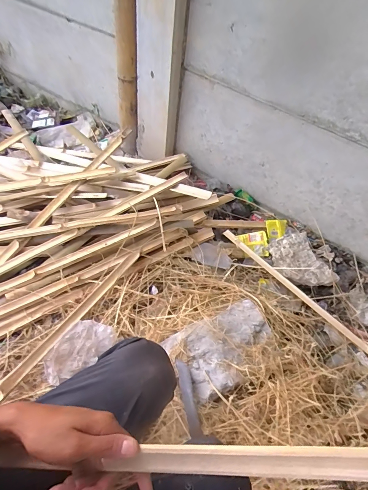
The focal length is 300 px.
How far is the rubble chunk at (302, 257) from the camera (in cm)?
108.1
